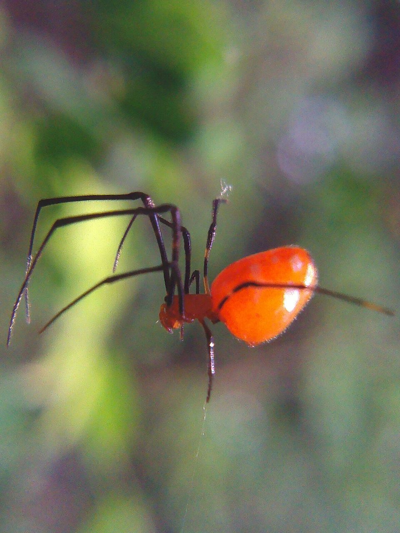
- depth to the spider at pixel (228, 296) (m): 0.033
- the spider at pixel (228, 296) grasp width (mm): 12
